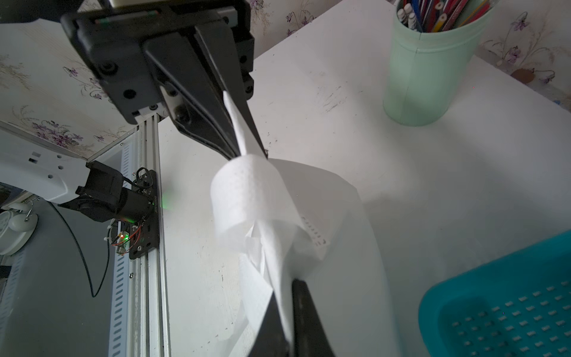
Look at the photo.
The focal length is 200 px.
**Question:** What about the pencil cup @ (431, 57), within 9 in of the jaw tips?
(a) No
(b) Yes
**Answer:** (a) No

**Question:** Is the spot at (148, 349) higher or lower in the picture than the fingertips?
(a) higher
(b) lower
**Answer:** (b) lower

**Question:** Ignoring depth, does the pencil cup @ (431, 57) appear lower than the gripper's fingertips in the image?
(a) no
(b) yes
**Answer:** (a) no

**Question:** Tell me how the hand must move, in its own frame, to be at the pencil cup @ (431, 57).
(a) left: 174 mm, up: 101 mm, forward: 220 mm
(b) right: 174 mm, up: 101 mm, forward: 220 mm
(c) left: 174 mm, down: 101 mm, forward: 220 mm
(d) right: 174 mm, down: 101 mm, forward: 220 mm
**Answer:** (b) right: 174 mm, up: 101 mm, forward: 220 mm

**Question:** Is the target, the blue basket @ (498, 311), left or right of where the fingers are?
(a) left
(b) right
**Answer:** (b) right

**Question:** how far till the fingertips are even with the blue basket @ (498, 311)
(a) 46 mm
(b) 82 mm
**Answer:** (b) 82 mm

